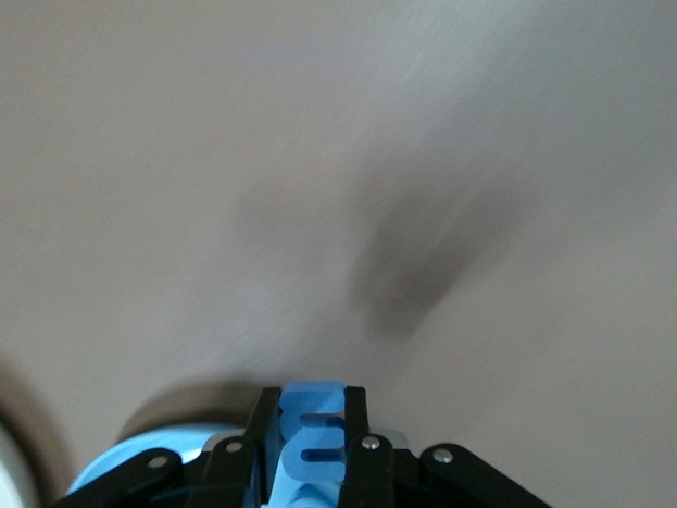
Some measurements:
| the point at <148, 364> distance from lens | 237 millimeters |
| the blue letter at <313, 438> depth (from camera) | 144 millimeters |
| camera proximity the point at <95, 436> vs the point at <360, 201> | The point at <360, 201> |
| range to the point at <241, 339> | 225 millimeters |
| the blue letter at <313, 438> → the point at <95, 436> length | 187 millimeters |
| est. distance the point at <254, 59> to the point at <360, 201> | 79 millimeters |
